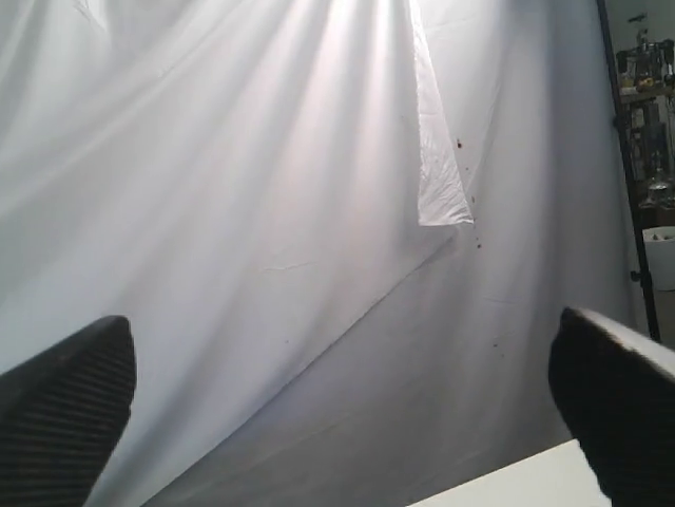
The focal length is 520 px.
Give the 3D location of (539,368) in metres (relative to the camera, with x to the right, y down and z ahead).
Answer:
(0.514, 0.351, 1.324)

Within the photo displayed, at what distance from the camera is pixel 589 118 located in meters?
1.35

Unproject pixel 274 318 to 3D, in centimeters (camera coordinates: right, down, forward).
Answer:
(-12.8, 18.4, 107.3)

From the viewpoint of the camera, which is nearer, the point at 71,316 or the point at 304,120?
the point at 71,316

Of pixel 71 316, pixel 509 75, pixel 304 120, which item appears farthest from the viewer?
pixel 509 75

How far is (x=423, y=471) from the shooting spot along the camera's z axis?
1.23m

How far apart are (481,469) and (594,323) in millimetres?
1342

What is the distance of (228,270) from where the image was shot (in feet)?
3.36

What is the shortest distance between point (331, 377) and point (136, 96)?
0.69m

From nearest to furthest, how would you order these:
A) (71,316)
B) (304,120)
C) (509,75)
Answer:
(71,316), (304,120), (509,75)

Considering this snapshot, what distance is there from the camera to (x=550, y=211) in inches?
51.85

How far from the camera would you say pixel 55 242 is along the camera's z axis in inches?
35.47

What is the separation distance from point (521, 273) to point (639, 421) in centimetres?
128.0

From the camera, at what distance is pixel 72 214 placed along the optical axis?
90.5 cm

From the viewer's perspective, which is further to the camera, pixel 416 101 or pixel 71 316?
pixel 416 101

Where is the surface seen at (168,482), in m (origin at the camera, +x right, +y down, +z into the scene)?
(-0.328, 0.491, 1.021)

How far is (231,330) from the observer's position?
1.04 metres

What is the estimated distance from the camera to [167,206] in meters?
0.96

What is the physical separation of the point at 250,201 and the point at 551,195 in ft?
2.52

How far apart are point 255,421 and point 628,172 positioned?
113.5 cm

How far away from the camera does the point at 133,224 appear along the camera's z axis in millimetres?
944

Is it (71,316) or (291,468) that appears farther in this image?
(291,468)

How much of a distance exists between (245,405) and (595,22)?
1254mm
